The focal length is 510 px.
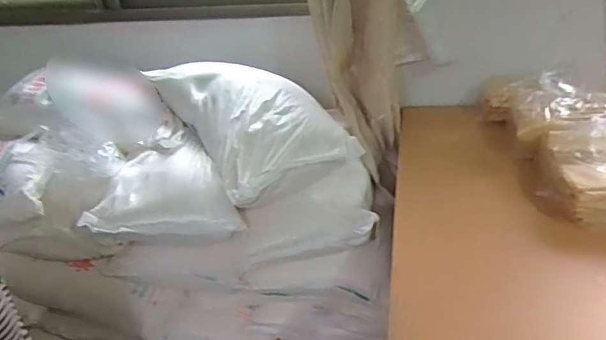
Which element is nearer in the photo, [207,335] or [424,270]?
[424,270]

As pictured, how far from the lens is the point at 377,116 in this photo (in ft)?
5.20

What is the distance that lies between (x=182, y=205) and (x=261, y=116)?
0.34m

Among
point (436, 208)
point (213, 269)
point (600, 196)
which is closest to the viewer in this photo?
point (600, 196)

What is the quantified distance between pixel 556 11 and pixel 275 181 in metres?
1.00

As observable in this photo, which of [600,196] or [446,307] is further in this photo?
[600,196]

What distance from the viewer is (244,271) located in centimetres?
142.2

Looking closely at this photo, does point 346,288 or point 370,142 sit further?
point 370,142

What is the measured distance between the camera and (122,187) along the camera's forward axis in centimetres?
153.9

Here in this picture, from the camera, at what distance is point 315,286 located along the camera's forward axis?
1.44 m

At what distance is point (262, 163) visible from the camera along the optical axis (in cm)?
137.2

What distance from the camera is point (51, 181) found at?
1.55 m

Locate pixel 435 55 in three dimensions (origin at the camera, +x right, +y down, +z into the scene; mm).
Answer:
(426, -371, 1636)

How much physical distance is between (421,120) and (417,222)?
0.53 meters

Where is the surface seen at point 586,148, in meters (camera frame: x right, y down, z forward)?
(0.679, -0.051, 1.217)

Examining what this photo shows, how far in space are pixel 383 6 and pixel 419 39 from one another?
20.7 cm

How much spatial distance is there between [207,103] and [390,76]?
1.858 ft

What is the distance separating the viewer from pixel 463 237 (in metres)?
1.24

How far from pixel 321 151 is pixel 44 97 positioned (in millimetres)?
848

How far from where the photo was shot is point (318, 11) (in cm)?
144.3

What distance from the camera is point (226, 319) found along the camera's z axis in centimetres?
151.6

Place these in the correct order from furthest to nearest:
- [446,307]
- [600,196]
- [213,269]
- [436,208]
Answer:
1. [213,269]
2. [436,208]
3. [600,196]
4. [446,307]

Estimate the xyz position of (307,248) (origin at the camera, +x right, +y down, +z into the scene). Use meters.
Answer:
(0.013, 0.218, 1.408)
